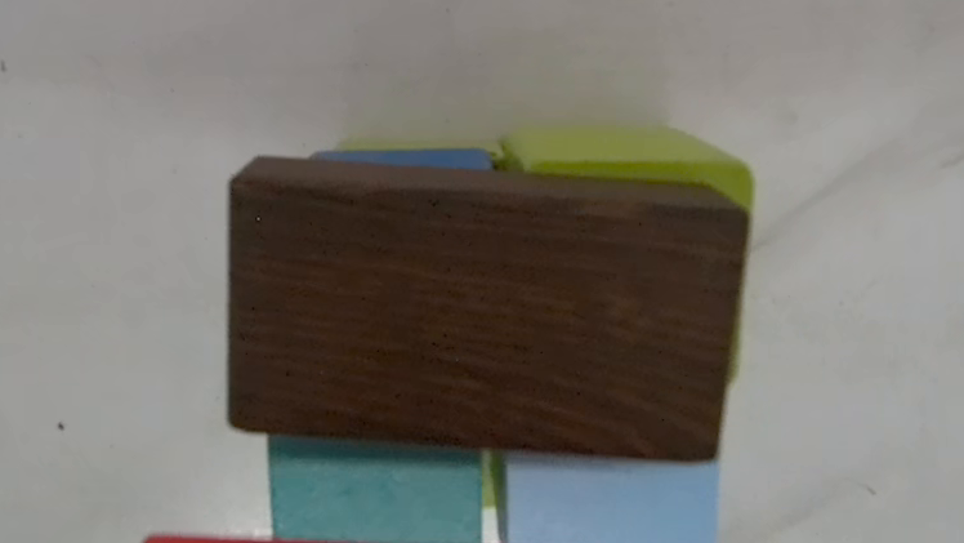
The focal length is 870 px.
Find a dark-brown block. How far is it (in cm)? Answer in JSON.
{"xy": [446, 307], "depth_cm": 10.1}
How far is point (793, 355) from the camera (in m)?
0.163
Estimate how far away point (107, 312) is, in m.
0.165
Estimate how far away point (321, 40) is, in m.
0.153
